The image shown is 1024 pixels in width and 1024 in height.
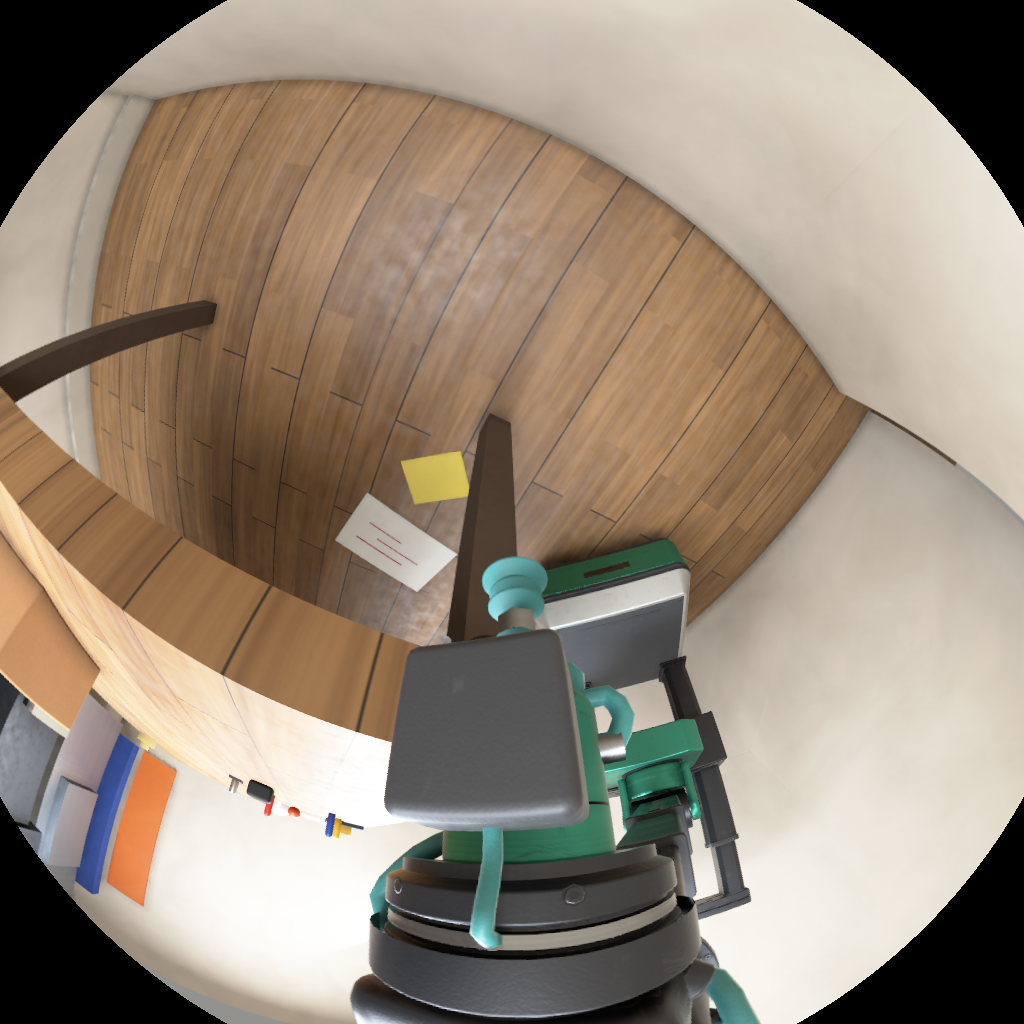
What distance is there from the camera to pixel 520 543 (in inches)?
42.67

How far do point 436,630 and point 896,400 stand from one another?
67.47 inches

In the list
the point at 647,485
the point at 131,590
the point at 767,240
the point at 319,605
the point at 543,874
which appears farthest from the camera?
the point at 319,605

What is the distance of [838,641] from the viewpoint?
713 mm

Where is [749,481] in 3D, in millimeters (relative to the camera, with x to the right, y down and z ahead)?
(775, -100, 970)

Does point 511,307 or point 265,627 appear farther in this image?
point 511,307

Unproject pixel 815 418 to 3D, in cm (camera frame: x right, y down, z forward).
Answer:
(100.5, -31.0, 83.6)

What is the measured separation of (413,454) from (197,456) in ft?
2.708

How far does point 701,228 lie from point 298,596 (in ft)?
5.903

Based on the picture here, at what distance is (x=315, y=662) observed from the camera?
0.622 feet

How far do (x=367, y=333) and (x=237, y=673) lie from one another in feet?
2.629

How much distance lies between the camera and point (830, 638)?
745 mm

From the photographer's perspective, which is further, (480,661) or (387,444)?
(387,444)

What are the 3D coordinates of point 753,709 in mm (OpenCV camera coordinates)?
(841, 688, 892)

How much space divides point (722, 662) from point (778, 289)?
1269 mm

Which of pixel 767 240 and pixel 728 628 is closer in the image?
pixel 767 240

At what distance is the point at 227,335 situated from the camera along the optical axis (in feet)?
2.213

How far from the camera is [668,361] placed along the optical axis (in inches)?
30.57

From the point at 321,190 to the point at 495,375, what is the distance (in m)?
0.675

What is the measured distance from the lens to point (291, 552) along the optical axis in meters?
1.098

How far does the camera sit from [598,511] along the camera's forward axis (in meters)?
1.024

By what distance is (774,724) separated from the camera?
78.8 centimetres

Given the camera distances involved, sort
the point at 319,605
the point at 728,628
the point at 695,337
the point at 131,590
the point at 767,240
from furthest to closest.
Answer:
the point at 319,605 → the point at 728,628 → the point at 695,337 → the point at 767,240 → the point at 131,590
